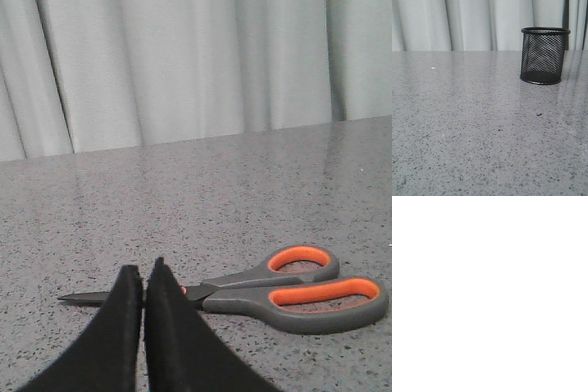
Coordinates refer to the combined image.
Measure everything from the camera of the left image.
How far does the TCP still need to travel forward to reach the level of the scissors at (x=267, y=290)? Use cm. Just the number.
11.0
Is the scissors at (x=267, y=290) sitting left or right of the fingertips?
right
